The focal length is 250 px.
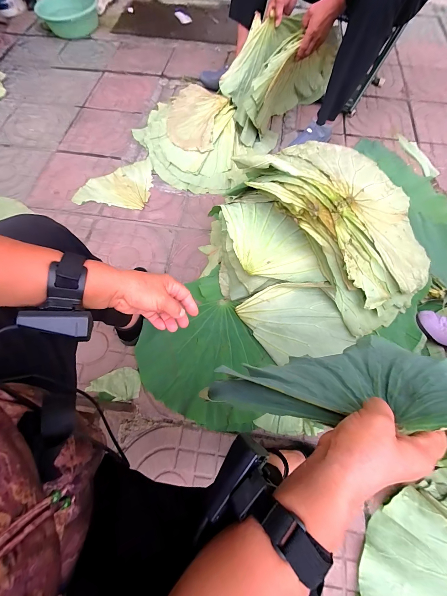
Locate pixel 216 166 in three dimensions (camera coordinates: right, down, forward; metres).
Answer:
(-0.029, -0.511, 0.972)

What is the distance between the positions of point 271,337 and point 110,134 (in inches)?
43.54

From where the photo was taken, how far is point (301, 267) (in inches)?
26.09

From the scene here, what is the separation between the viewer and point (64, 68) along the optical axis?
1.286 meters

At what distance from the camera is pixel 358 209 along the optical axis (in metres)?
0.589

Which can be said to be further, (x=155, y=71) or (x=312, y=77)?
(x=155, y=71)

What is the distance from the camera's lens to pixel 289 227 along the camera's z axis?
0.669 m

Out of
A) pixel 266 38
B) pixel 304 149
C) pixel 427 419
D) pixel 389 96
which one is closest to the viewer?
pixel 427 419

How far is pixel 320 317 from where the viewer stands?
0.681 metres

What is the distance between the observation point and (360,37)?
70.8 cm

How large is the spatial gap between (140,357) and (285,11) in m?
1.288

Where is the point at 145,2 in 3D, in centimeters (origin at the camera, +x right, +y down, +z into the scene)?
(-48.9, -185.2, 156.7)

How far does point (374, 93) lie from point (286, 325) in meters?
1.286

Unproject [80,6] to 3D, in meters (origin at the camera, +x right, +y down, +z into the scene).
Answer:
(-0.723, -1.476, 1.264)

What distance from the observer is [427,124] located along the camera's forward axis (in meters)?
1.104

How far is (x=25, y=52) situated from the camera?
54.17 inches

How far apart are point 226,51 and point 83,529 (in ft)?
6.100

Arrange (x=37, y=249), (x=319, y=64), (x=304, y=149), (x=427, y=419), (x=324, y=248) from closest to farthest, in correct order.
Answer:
(x=427, y=419)
(x=37, y=249)
(x=324, y=248)
(x=304, y=149)
(x=319, y=64)

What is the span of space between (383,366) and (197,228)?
0.727 metres

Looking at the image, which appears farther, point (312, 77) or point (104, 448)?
point (312, 77)

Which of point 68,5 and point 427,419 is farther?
point 68,5

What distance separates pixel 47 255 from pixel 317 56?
1.334 meters

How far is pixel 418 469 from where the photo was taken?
20.6cm
